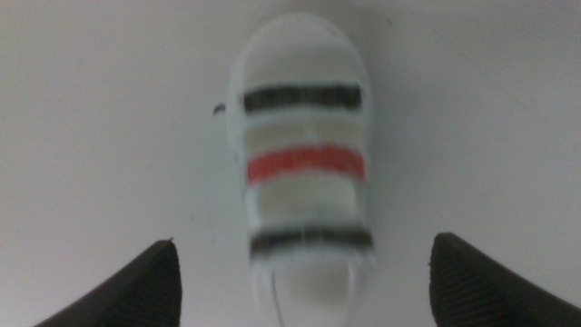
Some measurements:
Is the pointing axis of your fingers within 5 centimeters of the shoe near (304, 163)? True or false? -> True.
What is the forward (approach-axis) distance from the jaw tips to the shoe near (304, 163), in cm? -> 3.3 centimeters ahead.
